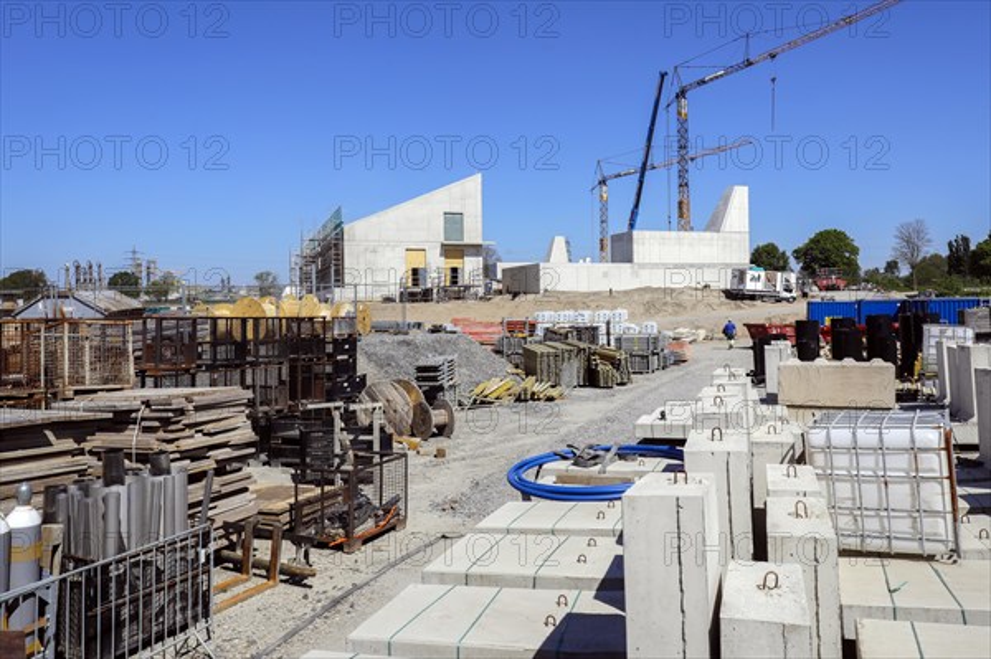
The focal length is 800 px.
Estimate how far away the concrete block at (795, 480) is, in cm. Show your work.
Edges: (766, 483), (822, 483)
Actual size ≈ 32.4 cm
Apparent size = 822 − 766 = 56 px
Distance from the camera = focal length × actual size ÷ apparent size = 800 × 32.4 ÷ 56 = 462.9 cm
